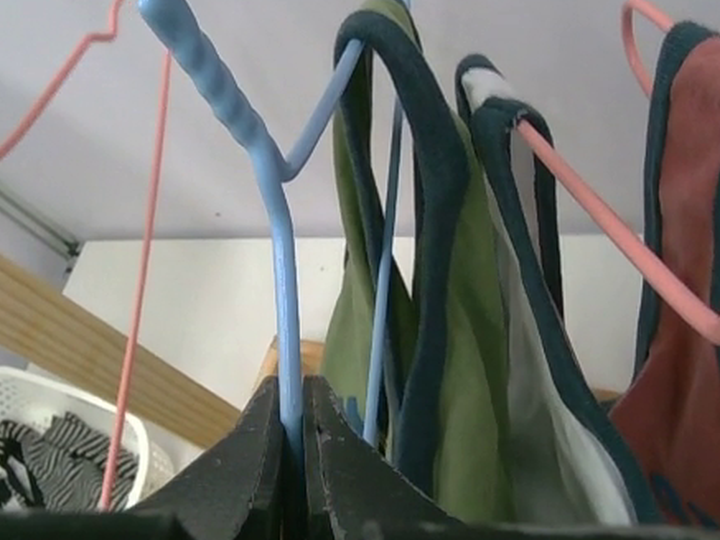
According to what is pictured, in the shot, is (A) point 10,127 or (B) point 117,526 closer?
(B) point 117,526

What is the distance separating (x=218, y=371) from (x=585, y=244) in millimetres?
427

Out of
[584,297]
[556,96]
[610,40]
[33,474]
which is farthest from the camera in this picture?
[33,474]

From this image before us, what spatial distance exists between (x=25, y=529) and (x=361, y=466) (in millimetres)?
63

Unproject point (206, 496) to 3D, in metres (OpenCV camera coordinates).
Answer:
(-0.019, 0.028, 0.077)

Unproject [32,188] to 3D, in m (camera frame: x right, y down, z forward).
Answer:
(-0.467, -0.117, 0.891)

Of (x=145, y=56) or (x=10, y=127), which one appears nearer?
(x=145, y=56)

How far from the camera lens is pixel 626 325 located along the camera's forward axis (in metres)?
0.599

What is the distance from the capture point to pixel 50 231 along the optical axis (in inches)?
38.69

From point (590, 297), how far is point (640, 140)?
0.153m

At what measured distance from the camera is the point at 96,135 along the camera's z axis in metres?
0.734

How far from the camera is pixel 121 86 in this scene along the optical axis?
64.5cm

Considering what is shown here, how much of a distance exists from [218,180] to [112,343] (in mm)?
347

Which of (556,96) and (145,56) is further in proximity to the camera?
(145,56)

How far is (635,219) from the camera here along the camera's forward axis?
2.091 ft

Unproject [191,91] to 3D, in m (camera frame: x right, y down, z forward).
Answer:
(-0.165, -0.175, 0.628)

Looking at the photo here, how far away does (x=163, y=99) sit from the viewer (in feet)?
2.080

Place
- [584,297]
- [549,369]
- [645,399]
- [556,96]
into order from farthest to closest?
[584,297], [556,96], [645,399], [549,369]

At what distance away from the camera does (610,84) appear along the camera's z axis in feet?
1.665

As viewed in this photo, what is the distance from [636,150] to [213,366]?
500 millimetres

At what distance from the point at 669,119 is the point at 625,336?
0.421 meters

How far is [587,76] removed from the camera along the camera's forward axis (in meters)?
0.506

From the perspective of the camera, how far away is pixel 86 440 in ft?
2.443
